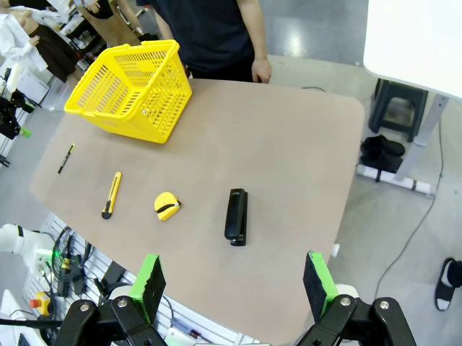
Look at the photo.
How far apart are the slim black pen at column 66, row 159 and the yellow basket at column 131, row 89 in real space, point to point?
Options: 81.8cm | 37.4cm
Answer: 37.4cm
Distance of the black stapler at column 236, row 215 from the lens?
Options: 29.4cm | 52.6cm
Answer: 52.6cm
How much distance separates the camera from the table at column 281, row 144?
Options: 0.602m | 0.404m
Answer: 0.602m
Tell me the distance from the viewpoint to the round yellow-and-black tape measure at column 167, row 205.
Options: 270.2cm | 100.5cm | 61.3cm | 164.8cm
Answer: 61.3cm
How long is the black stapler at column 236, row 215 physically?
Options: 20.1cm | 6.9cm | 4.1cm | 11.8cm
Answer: 11.8cm
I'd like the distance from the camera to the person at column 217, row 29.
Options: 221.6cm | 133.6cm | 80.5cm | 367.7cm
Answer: 80.5cm
